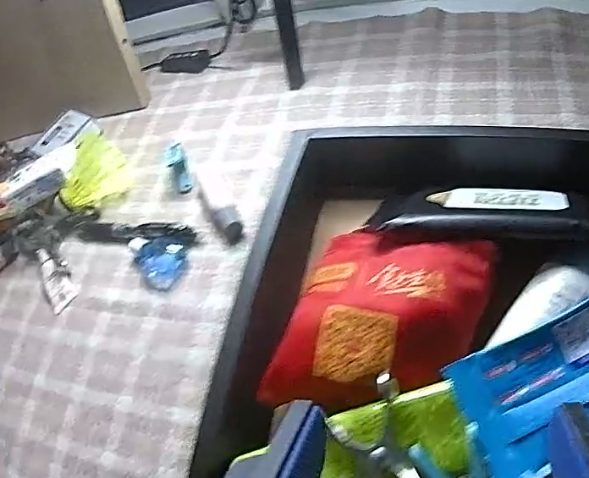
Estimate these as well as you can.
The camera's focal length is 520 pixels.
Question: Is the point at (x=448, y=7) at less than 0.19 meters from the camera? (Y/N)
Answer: N.

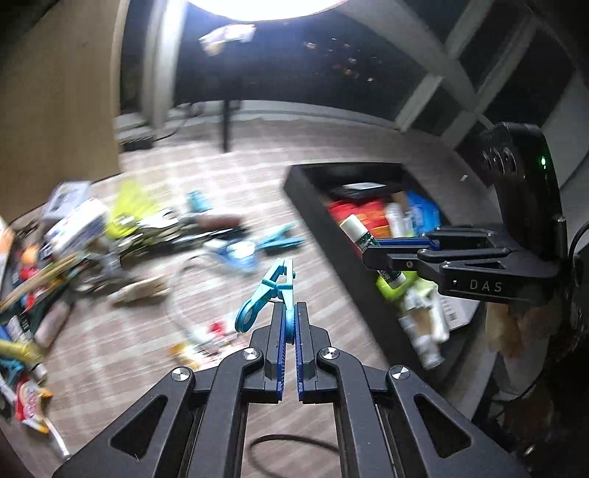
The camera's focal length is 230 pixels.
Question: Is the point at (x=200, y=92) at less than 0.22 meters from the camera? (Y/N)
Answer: N.

